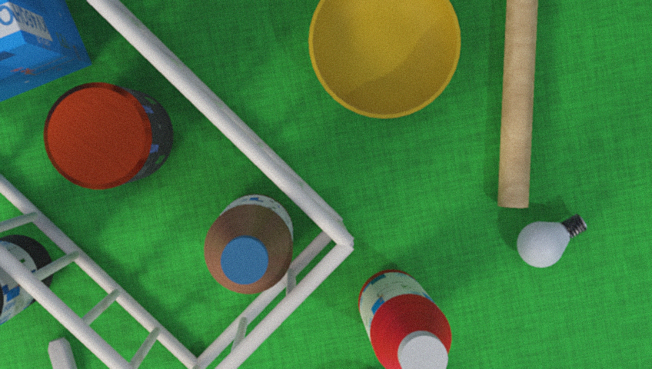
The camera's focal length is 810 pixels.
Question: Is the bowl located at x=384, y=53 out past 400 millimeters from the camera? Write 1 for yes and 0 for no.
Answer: 1

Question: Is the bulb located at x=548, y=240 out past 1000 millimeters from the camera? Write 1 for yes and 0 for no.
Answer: 0

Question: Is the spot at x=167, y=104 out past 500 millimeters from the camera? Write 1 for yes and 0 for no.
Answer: 1

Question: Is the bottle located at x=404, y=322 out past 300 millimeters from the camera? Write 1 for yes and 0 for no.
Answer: 1

